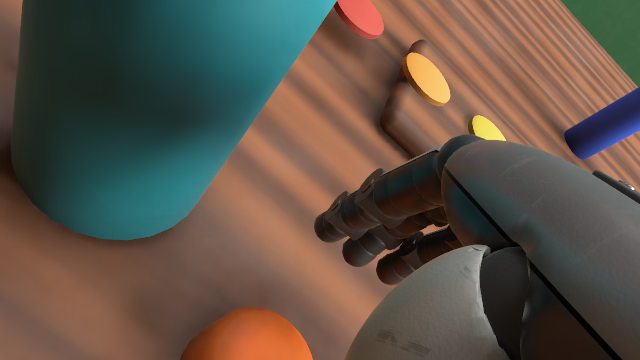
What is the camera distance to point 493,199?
8.7 cm

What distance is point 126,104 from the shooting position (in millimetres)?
118

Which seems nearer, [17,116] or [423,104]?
[17,116]

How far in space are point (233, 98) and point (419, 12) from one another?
0.377 metres

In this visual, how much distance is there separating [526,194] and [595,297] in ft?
0.081

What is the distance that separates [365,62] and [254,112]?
22.7 cm

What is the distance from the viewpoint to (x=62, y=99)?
4.87 inches

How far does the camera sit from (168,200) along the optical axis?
161mm

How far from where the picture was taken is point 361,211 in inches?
6.14

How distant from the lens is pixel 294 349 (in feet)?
0.571

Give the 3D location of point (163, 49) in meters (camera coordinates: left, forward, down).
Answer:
(0.031, 0.103, -0.026)

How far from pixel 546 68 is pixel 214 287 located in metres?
0.558

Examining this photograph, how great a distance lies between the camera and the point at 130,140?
0.421ft

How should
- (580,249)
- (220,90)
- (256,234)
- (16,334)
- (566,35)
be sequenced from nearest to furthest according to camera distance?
1. (580,249)
2. (220,90)
3. (16,334)
4. (256,234)
5. (566,35)

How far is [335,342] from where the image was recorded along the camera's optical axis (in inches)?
8.57

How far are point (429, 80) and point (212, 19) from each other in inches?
10.49

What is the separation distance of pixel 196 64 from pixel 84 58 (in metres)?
0.025

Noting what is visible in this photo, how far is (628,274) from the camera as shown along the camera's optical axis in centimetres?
6.0

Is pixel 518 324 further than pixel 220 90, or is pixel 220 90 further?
pixel 220 90

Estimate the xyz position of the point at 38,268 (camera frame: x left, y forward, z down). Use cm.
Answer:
(8.7, 16.0, 2.7)

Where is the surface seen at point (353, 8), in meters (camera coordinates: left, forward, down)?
(-0.021, 0.328, -0.109)

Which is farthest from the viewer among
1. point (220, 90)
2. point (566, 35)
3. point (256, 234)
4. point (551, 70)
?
point (566, 35)

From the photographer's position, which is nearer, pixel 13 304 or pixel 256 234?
pixel 13 304
